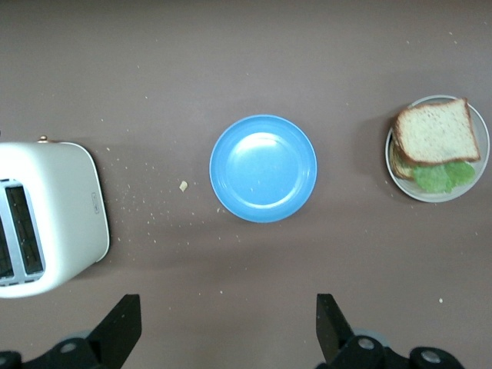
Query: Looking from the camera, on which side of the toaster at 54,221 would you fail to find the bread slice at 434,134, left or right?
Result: left
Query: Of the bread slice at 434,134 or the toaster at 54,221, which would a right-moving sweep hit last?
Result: the bread slice
